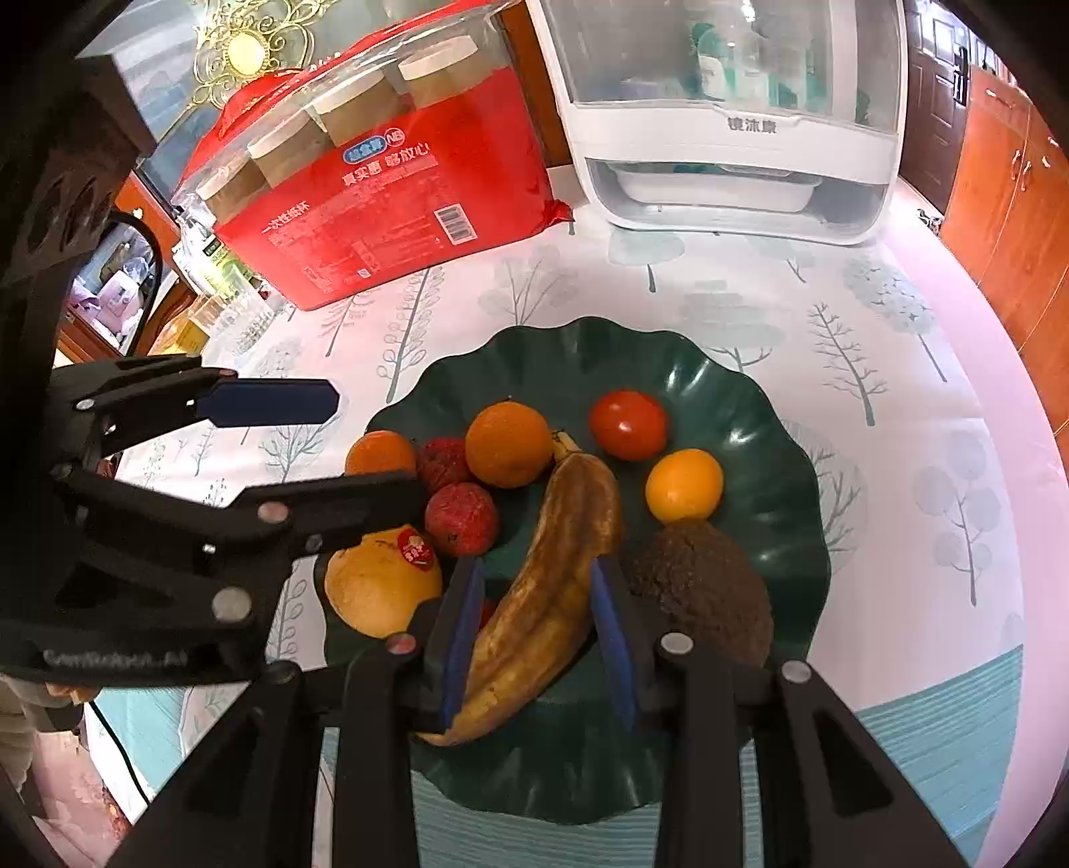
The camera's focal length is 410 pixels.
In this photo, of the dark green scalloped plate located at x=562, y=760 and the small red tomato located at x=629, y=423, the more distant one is the small red tomato.
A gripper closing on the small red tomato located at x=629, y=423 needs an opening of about 36 millimeters.
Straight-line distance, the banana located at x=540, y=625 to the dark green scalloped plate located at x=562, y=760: 63 millimeters.
